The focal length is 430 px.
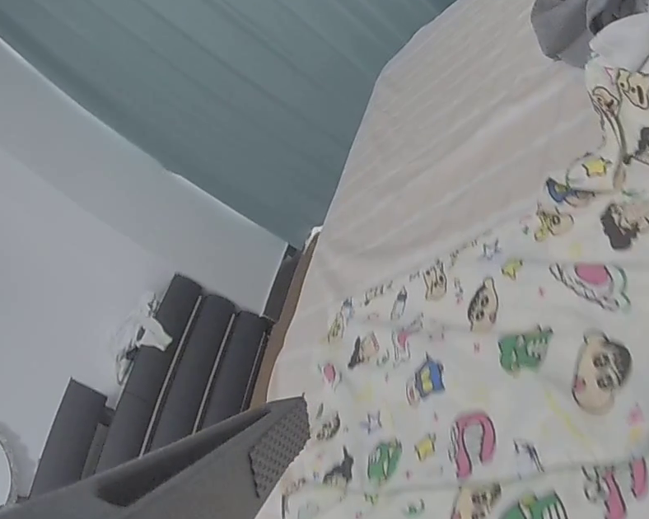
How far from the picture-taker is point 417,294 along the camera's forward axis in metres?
0.467

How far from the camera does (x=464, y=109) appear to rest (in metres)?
0.609

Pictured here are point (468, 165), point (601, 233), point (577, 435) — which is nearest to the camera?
point (577, 435)

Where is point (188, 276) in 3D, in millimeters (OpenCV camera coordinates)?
(-668, 89, 2195)

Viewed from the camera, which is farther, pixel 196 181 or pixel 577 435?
pixel 196 181

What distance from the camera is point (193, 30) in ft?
5.440

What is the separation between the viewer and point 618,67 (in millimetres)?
271

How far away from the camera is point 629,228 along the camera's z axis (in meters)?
0.244

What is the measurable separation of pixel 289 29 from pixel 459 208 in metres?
1.374

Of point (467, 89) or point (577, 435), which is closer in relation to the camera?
point (577, 435)

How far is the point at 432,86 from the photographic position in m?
0.796

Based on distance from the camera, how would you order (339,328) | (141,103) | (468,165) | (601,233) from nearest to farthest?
(601,233) < (468,165) < (339,328) < (141,103)

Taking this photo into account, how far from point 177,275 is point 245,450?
7.231 ft

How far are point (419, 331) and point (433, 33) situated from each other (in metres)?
0.924

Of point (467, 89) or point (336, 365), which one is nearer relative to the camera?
point (336, 365)

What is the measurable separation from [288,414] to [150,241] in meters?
2.205

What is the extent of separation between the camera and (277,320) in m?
2.340

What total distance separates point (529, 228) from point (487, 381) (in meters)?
0.142

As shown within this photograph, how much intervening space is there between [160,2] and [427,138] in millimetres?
1503

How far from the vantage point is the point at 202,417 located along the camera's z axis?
1.966 meters

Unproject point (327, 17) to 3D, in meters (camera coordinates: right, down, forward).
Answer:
(-0.040, -0.872, 1.462)

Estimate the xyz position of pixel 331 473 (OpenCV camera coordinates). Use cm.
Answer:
(-0.4, 21.7, 43.5)

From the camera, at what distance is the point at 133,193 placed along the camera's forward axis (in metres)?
2.160
